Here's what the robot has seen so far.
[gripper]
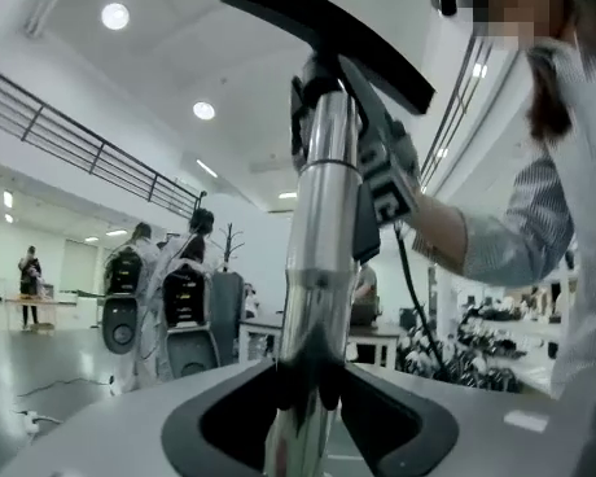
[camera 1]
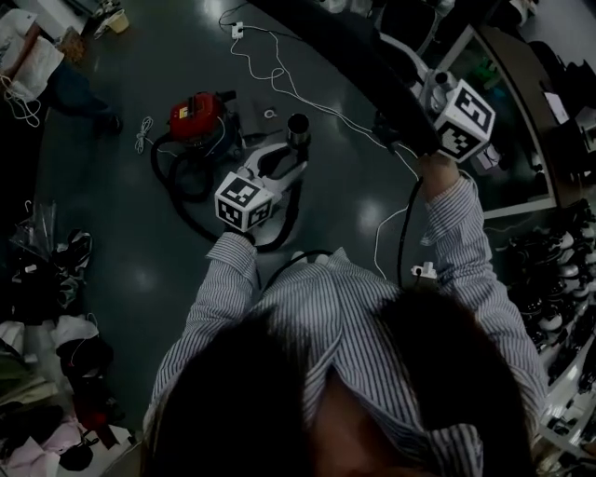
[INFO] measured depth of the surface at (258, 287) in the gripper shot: 4.38 m
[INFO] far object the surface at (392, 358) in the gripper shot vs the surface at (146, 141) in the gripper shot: the surface at (146, 141) in the gripper shot
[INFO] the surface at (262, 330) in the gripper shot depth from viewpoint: 1.39 m
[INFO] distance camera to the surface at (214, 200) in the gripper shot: 5.53 m
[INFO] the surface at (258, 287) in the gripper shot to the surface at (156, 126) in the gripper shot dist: 5.15 m
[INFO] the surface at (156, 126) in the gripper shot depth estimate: 4.44 m
